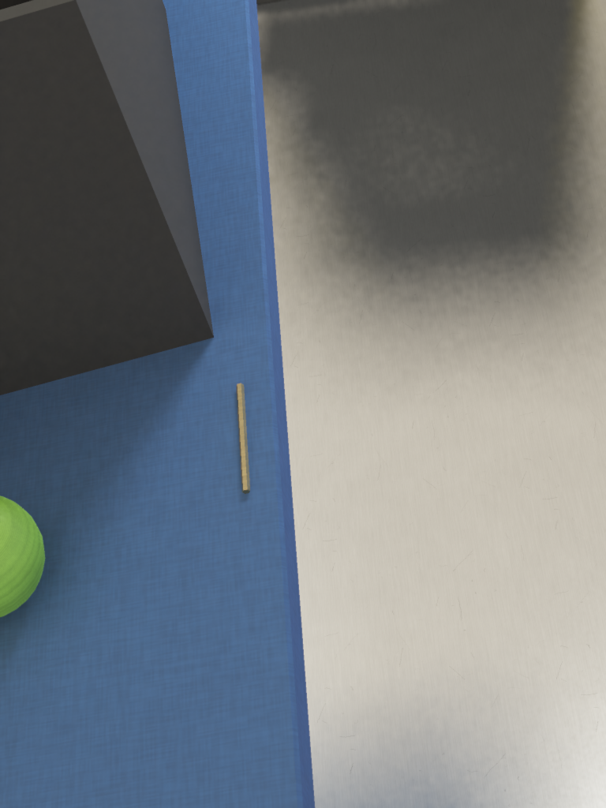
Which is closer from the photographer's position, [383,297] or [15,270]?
[15,270]

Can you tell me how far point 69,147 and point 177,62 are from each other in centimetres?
28.4

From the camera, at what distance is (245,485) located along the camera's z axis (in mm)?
800

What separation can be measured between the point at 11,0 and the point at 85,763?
52.6 cm

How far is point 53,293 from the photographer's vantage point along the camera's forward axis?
83.5cm

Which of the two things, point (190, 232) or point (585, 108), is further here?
point (585, 108)

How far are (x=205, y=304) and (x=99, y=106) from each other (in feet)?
0.50

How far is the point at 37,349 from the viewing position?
0.86m

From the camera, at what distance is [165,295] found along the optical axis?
84.7cm

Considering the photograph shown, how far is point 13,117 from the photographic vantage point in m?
0.75

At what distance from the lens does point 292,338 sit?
6.978 feet

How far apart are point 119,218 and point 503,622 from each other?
1.08 m

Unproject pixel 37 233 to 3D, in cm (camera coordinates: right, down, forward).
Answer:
(-12.9, -8.3, 80.4)

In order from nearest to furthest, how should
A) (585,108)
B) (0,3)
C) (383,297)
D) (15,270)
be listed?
(15,270) → (0,3) → (383,297) → (585,108)

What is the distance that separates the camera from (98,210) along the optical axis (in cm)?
79.9

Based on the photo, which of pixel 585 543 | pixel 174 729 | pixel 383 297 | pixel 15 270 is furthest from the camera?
pixel 383 297

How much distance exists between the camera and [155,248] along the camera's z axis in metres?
0.82

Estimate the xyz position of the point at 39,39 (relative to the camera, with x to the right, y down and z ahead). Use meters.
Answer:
(-0.115, -0.159, 0.723)

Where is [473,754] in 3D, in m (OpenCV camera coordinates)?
(0.174, 0.359, 1.694)

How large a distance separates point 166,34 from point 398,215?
3.954 ft

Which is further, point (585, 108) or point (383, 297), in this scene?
point (585, 108)

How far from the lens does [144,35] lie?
919 millimetres

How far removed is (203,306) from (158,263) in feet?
0.14
